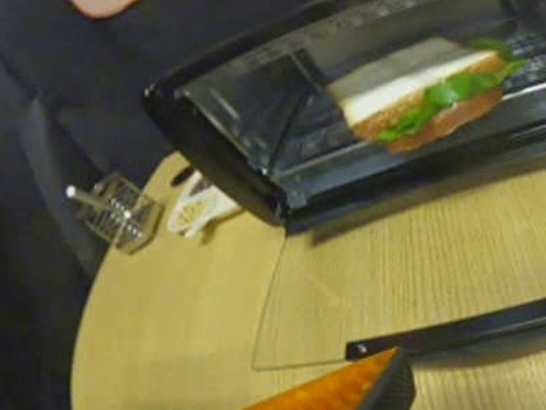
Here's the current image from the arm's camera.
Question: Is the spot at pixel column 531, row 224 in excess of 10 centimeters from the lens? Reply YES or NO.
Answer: YES

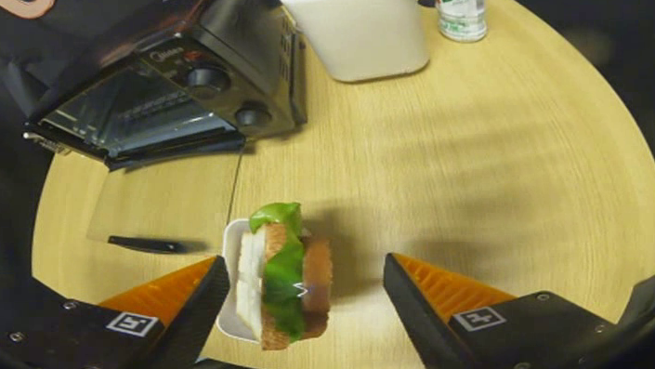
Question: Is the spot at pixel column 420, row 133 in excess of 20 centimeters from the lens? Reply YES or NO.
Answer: YES

